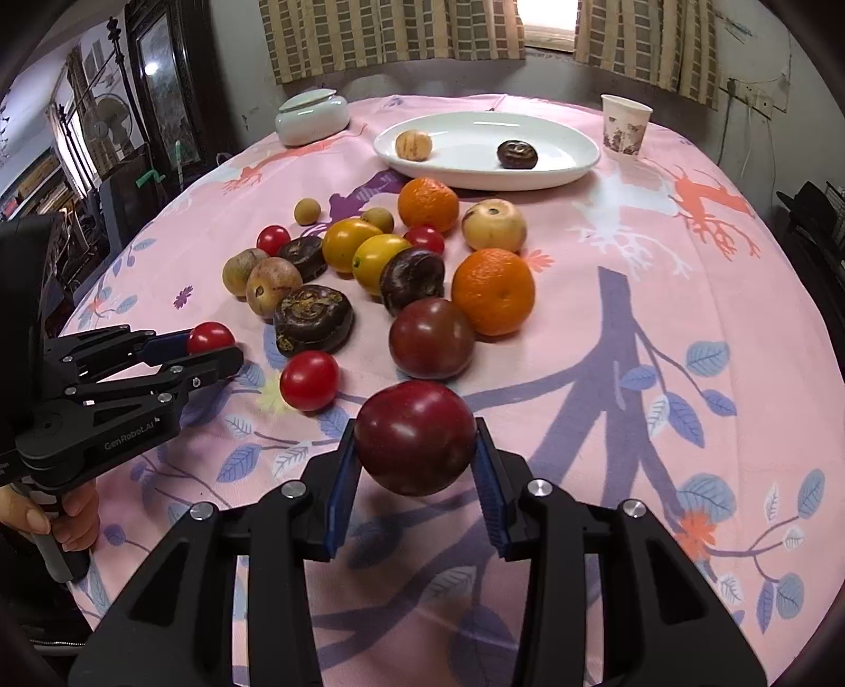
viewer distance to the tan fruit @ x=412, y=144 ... 30.4 cm.
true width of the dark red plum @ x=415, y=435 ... 3.9 cm.
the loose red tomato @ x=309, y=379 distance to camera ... 14.6 cm.
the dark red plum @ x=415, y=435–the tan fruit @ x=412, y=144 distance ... 32.2 cm.
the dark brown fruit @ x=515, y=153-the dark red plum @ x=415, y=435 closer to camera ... The dark red plum.
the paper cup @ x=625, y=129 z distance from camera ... 28.2 cm.
